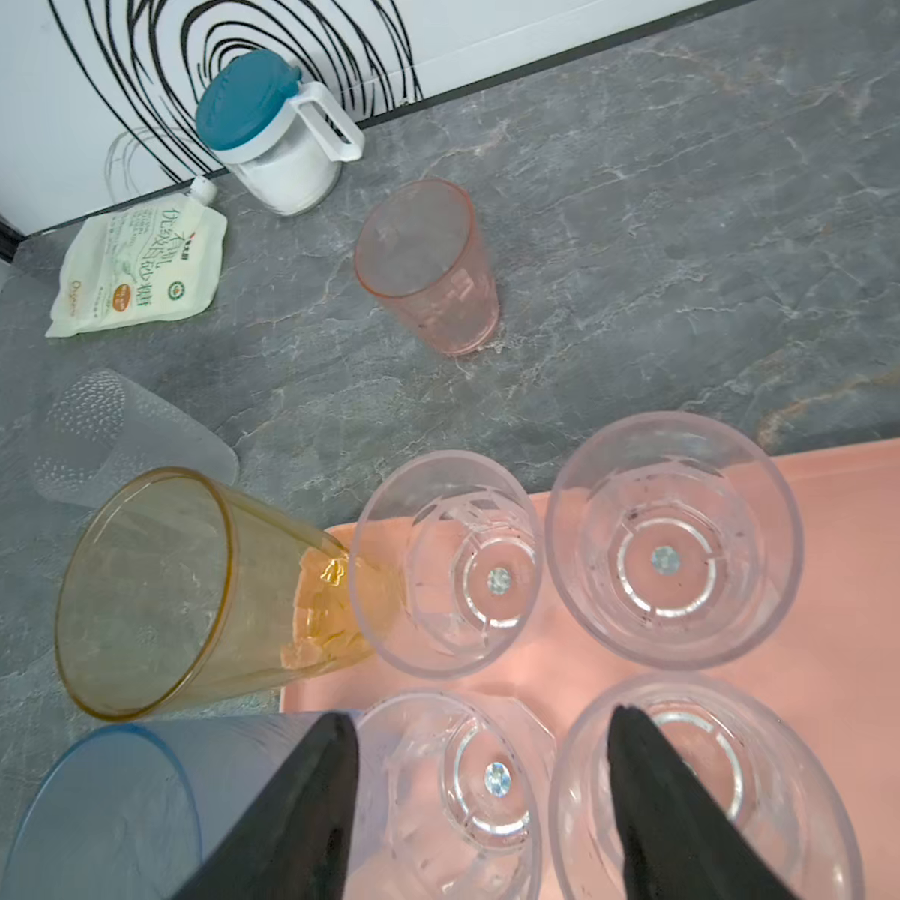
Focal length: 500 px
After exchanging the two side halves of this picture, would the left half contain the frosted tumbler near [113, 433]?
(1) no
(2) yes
(1)

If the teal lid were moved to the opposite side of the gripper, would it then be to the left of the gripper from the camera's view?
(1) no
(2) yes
(1)

